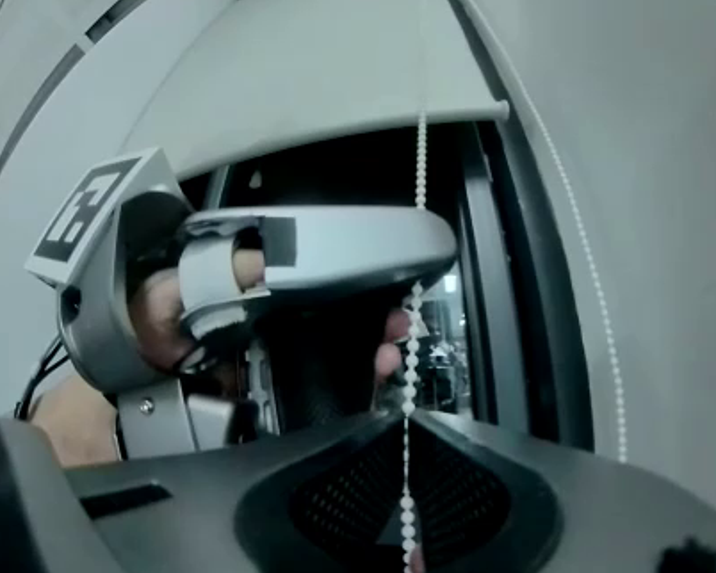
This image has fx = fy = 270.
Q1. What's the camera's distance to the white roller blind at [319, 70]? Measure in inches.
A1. About 14 in

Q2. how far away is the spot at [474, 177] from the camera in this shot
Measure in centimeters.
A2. About 30 cm

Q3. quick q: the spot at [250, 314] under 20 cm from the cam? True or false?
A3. True

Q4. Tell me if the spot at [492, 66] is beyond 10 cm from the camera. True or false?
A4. True

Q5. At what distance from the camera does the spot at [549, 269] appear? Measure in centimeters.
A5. About 21 cm

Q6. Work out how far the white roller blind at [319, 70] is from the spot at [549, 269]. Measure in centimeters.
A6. About 42 cm

